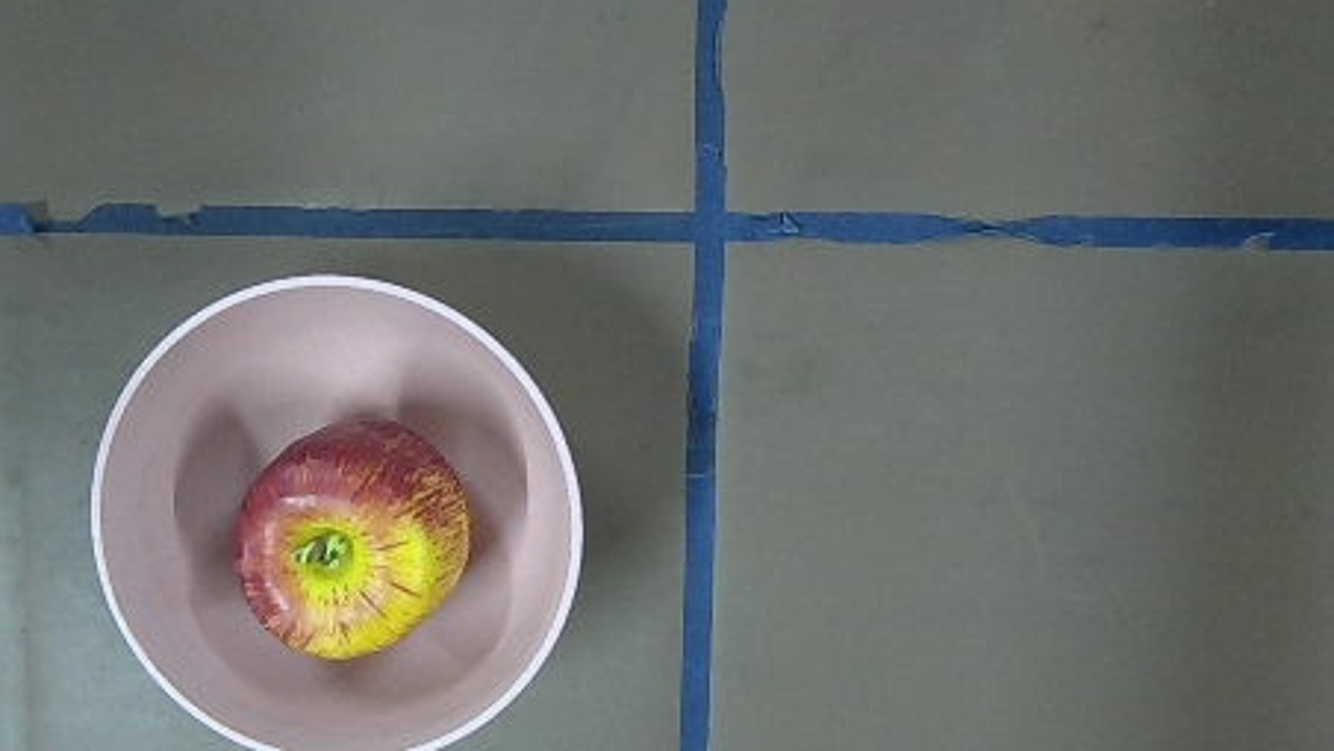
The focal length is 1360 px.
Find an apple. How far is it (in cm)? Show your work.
Location: (354, 522)
Opposite edges: (262, 625), (435, 452)
Span in the image = √((435 − 262)² + (625 − 452)²) = 245 px
Physical span ≈ 7.3 cm
Depth = focal length × physical span / span in the image = 1360 × 7.3 / 245 = 40.5 cm
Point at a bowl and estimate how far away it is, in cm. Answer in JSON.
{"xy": [281, 360], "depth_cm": 46.0}
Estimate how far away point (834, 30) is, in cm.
44.4
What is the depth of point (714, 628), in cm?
47.3
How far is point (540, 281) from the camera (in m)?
0.463
